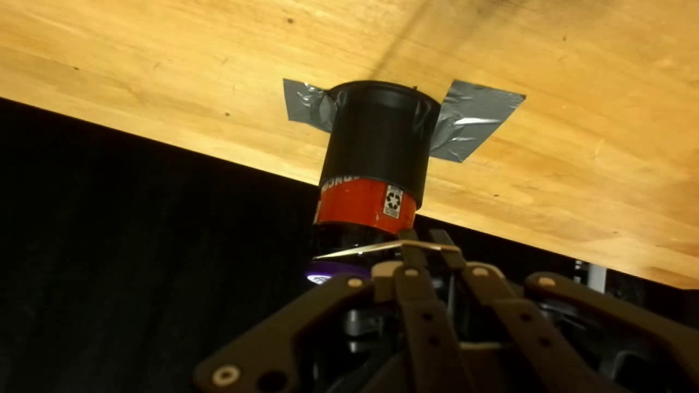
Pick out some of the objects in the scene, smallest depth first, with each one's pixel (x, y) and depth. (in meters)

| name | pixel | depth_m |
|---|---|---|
| black cylindrical cup | [383, 131] | 0.283 |
| silver duct tape | [470, 113] | 0.301 |

